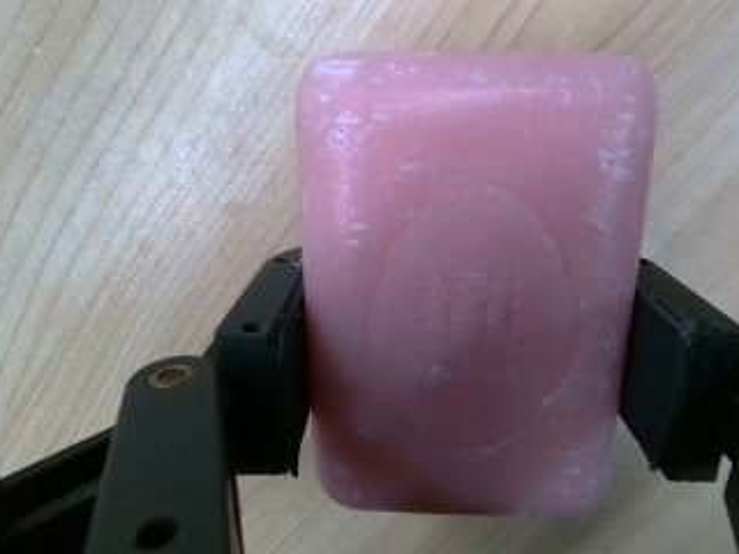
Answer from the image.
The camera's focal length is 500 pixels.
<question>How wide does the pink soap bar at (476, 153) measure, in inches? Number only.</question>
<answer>1.8</answer>
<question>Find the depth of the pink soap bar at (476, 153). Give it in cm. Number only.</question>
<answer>6.4</answer>
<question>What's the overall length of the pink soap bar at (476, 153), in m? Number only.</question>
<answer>0.068</answer>
